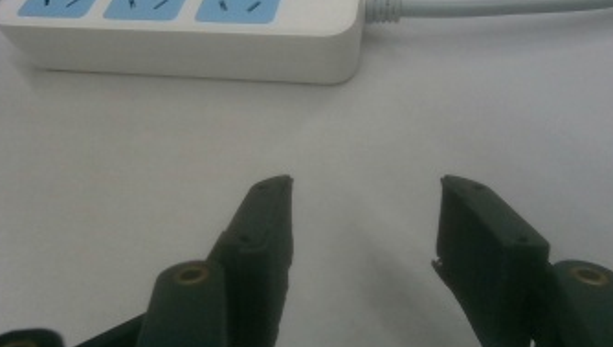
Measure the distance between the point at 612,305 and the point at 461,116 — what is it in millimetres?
116

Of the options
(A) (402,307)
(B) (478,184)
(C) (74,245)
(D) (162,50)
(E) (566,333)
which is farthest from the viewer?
(D) (162,50)

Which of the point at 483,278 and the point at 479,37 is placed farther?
the point at 479,37

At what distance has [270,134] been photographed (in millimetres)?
170

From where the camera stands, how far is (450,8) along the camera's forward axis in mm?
176

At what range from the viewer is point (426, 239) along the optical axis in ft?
0.456

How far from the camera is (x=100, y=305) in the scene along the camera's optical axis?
14.2 cm

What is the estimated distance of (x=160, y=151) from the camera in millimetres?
173

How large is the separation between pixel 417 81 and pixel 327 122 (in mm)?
45

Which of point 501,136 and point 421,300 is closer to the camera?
point 421,300

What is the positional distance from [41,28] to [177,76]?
59 millimetres

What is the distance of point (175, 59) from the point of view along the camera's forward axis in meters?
0.182

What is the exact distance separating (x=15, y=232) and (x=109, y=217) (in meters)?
0.037

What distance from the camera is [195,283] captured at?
6.8 cm

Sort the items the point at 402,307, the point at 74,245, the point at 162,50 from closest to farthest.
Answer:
the point at 402,307
the point at 74,245
the point at 162,50

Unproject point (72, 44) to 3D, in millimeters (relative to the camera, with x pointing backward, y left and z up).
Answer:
(-186, 105, 58)

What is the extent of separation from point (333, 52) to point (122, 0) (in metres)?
0.097

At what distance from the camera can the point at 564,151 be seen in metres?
0.150

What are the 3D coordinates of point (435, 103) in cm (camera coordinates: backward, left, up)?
(-16.9, -5.6, 3.0)

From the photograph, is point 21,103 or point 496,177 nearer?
point 496,177

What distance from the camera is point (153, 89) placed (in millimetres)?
192

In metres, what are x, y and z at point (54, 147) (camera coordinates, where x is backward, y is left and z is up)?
(-0.181, 0.110, 0.011)

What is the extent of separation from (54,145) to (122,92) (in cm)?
3.7
